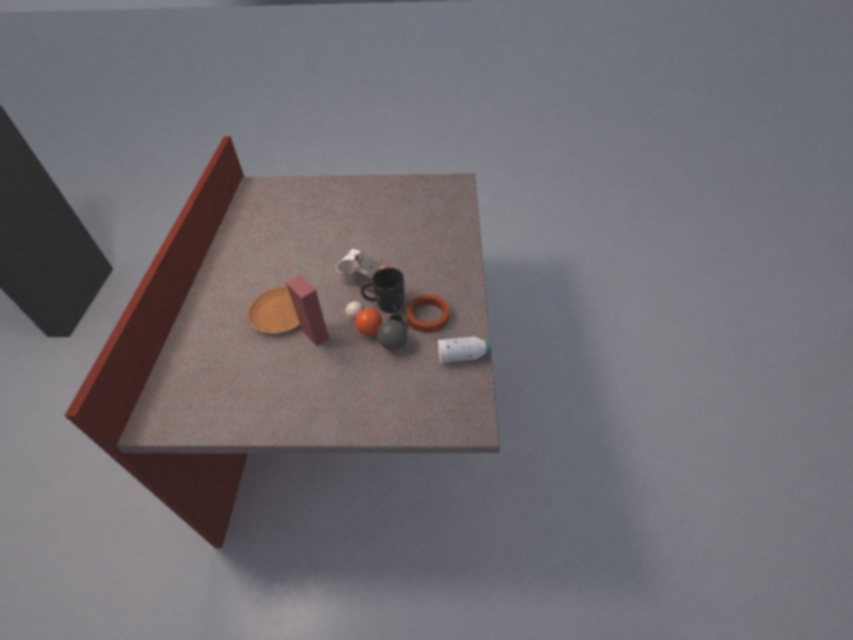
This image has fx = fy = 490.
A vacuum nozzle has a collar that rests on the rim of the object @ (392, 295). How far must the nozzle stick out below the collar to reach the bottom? Roughly 8.5 cm
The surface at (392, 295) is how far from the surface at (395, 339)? Roughly 11.7 cm
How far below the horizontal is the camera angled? Roughly 49 degrees
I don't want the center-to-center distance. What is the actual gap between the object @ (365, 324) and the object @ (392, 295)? Roughly 2.8 cm
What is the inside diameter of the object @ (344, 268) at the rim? Roughly 5.0 cm
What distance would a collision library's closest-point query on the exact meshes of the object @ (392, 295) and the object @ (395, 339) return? Roughly 5.6 cm
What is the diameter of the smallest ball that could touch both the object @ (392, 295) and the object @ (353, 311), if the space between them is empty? Roughly 1.6 cm
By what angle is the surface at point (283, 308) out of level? Roughly 0 degrees
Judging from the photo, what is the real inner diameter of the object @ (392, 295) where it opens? Roughly 7.0 cm
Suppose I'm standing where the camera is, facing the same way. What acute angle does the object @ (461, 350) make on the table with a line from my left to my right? Roughly 6 degrees
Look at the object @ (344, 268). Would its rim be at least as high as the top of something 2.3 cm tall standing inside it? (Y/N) Y
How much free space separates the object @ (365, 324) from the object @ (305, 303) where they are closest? Roughly 6.3 cm
